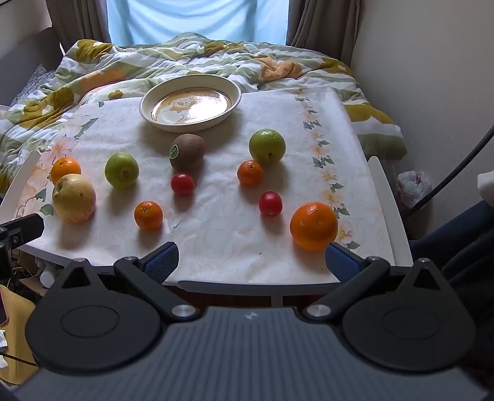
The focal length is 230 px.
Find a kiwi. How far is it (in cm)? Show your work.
Location: (187, 148)
Edges: (169, 152), (204, 152)
Apparent span = 204 - 169 = 35 px
True span ≈ 5.0 cm
Depth = focal length * true span / apparent span = 230 * 5.0 / 35 = 32.9 cm
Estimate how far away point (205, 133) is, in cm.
38.0
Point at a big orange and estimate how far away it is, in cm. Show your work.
Location: (314, 221)
Edges: (295, 242), (332, 210)
Apparent span = sqrt((332 - 295)^2 + (242 - 210)^2) = 49 px
True span ≈ 5.6 cm
Depth = focal length * true span / apparent span = 230 * 5.6 / 49 = 26.3 cm
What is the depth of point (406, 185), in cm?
69.3
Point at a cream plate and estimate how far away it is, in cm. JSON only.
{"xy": [187, 103], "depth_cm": 42.8}
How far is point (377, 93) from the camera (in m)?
0.969
